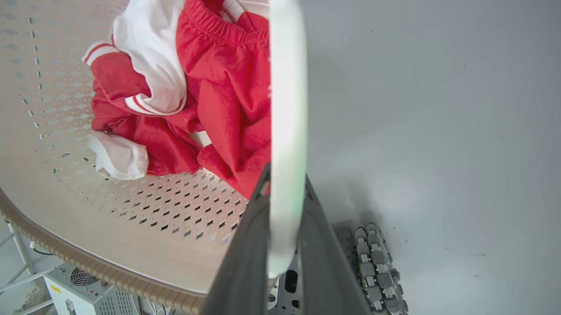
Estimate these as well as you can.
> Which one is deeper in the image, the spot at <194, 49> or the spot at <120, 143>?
The spot at <120, 143> is more distant.
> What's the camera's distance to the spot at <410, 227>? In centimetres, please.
39.8 centimetres, roughly.
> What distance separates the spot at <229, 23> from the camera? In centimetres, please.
Roughly 19.2 centimetres from the viewpoint.
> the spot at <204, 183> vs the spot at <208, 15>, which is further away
The spot at <204, 183>, I'd say.
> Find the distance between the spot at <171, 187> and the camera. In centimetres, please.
Depth: 25.1 centimetres.
